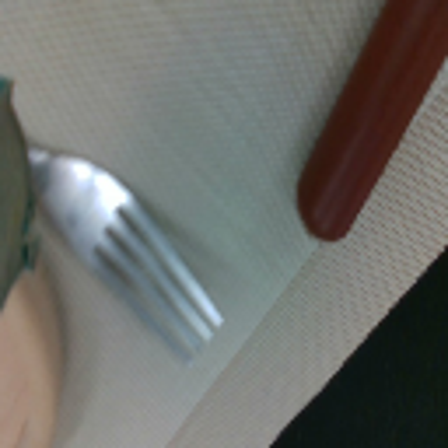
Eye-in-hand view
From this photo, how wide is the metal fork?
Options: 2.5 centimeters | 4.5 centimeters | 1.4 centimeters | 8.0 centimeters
2.5 centimeters
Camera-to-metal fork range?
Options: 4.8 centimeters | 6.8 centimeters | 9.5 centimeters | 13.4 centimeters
13.4 centimeters
